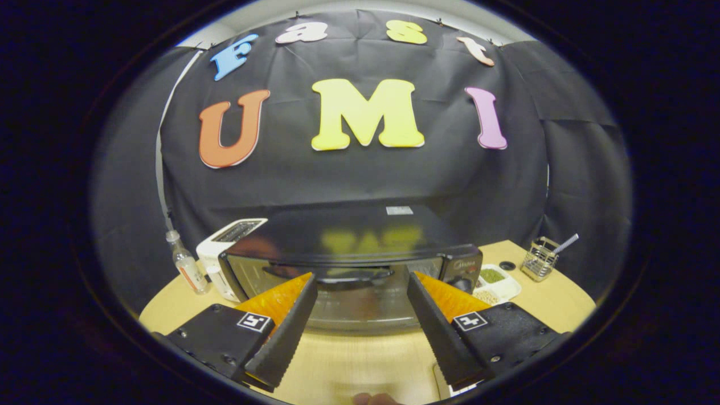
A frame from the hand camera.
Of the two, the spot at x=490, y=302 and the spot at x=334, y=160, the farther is the spot at x=334, y=160.
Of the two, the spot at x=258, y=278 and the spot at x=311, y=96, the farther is the spot at x=311, y=96.
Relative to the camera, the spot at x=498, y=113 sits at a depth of 482 millimetres.
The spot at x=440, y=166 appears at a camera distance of 534 millimetres.
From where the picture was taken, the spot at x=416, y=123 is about 519 millimetres away.
